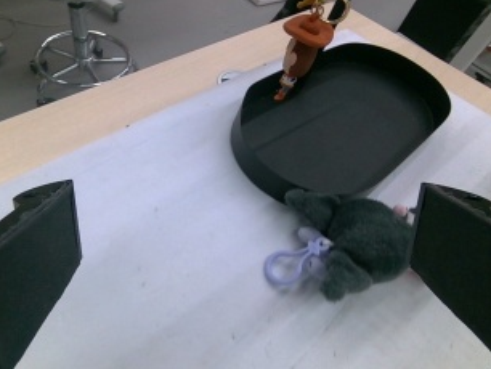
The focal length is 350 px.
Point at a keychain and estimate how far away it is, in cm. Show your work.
Position in the image: (308, 28)
Opposite edges: (284, 28), (319, 49)
Span in the image = sqrt((319 - 284)^2 + (49 - 28)^2) = 41 px
True span ≈ 2.9 cm
Distance from the camera = focal length * true span / span in the image = 350 * 2.9 / 41 = 24.8 cm
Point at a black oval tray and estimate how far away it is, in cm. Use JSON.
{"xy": [320, 141], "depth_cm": 36.4}
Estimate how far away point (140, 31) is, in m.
1.576
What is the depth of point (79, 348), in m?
0.213
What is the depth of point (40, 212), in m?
0.074
